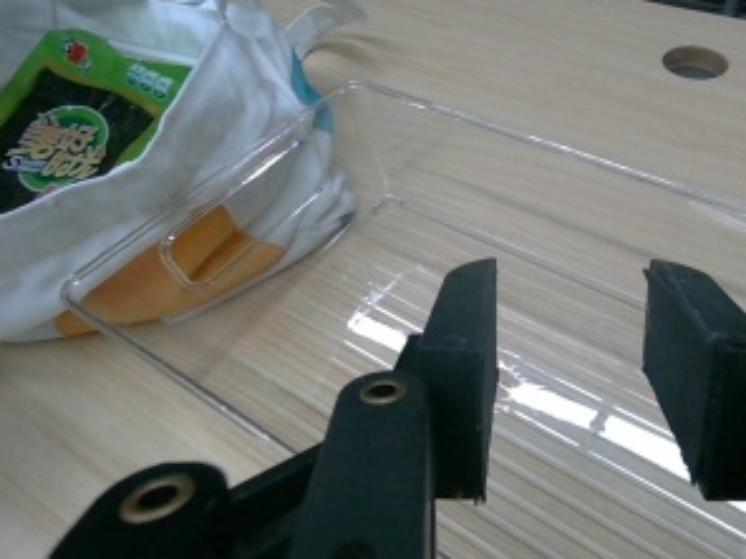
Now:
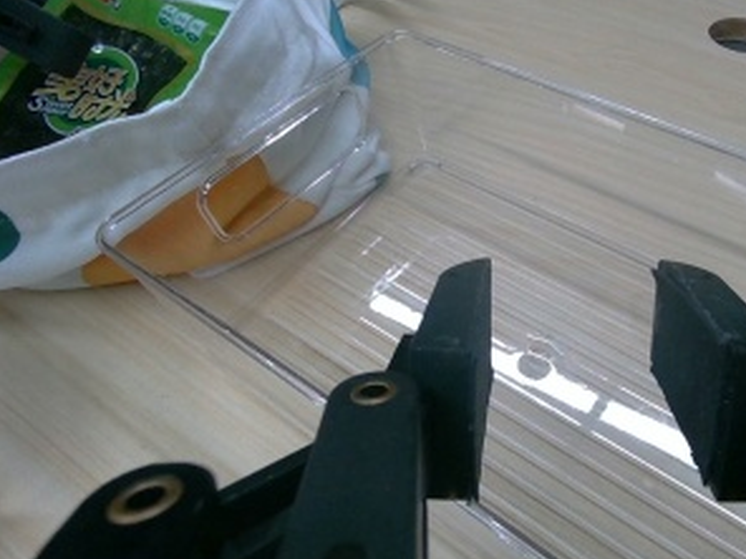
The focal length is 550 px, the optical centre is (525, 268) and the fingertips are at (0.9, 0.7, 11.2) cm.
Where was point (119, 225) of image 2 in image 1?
[84, 280]
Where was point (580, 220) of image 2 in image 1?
[537, 250]
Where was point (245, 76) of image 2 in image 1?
[203, 134]
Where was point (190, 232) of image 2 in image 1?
[158, 280]
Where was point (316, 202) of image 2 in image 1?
[282, 244]
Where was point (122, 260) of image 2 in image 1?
[84, 315]
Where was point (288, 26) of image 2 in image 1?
[246, 83]
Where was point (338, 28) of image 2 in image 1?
[300, 79]
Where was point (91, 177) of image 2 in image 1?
[57, 236]
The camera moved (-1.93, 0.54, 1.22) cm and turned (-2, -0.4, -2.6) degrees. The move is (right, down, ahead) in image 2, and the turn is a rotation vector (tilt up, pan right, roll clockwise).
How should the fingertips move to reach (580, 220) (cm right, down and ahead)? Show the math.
In image 1: (537, 250)
Lens distortion: small
With the camera's turn undone = (537, 250) rotated by (2, 0.4, 2.6) degrees = (542, 231)
Disparity in x = 542 - 580 = -38 px
Pixels from centre = 542 - 525 = 17 px
Depth = (focal length × move right - pixels from centre × move ahead) / disparity = (550 × (-1.93) - 17 × 1.22) / (-38) = (-1061.5 - 20.74) / (-38) = -1082.24 / (-38) = 28.5 cm
Right of the camera = (x - centre x) × depth / focal length = (580 - 525) × 28.5 / 550 = 2.9 cm
Down from the camera = (y - centre y) × depth / focal length = (220 - 268) × 28.5 / 550 = -2.5 cm
From the fingertips = (right, down, depth) - fingertips = (2.9, -2.5, 28.5) - (0.9, 0.7, 11.2) = (2.0, -3.2, 17.3) cm
Between the fingers? no
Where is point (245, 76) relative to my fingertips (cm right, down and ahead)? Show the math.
In image 1: (203, 134)
Lens distortion: small
With the camera's turn undone = (203, 134) rotated by (2, 0.4, 2.6) degrees = (212, 100)
Disparity in x = 212 - 245 = -33 px
Pixels from centre = 212 - 525 = -313 px
Depth = (focal length × move right - pixels from centre × move ahead) / disparity = (550 × (-1.93) - (-313) × 1.22) / (-33) = (-1061.5 - (-381.86)) / (-33) = -679.64 / (-33) = 20.6 cm
Right of the camera = (x - centre x) × depth / focal length = (245 - 525) × 20.6 / 550 = -10.5 cm
Down from the camera = (y - centre y) × depth / focal length = (76 - 268) × 20.6 / 550 = -7.2 cm
From the fingertips = (right, down, depth) - fingertips = (-10.5, -7.2, 20.6) - (0.9, 0.7, 11.2) = (-11.4, -7.9, 9.4) cm
Between the fingers? no
